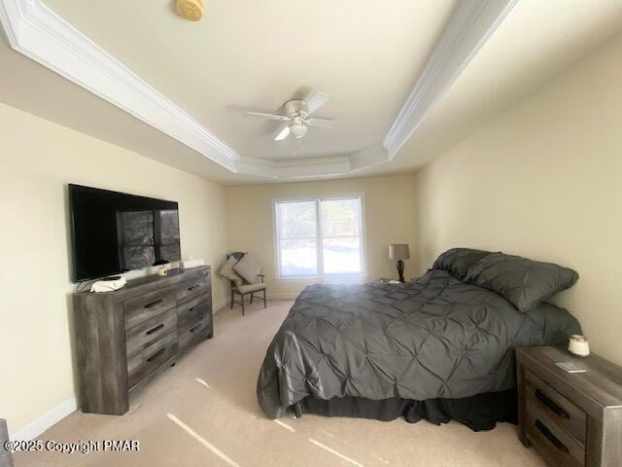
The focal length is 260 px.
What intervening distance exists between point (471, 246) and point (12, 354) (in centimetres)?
415

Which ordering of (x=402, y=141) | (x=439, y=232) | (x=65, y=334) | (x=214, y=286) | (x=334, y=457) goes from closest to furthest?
(x=334, y=457) < (x=65, y=334) < (x=402, y=141) < (x=439, y=232) < (x=214, y=286)

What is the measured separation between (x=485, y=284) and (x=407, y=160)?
7.77 ft

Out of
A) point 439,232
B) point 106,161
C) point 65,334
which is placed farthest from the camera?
point 439,232

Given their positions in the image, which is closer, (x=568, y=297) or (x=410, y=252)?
(x=568, y=297)

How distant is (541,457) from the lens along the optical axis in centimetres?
152

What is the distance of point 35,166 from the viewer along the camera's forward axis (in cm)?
196

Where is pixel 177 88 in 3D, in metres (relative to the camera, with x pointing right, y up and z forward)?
(-1.13, 1.23, 2.20)

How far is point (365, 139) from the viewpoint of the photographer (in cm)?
378

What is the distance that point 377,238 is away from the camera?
5090mm

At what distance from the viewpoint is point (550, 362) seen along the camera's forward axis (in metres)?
1.46

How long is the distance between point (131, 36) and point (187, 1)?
536mm

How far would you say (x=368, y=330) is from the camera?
1.88 meters

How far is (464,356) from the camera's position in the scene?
68.2 inches

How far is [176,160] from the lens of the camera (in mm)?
3307

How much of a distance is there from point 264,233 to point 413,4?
14.3 feet

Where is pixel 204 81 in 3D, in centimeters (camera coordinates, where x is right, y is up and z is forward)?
(-87, 124, 212)

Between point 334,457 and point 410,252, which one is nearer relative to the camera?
point 334,457

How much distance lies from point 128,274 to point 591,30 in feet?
13.1

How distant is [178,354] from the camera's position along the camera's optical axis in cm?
274

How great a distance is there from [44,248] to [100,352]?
0.91 m

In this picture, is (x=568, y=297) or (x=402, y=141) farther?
(x=402, y=141)

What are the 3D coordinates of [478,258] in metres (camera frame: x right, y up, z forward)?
(1.63, -0.24, 2.53)
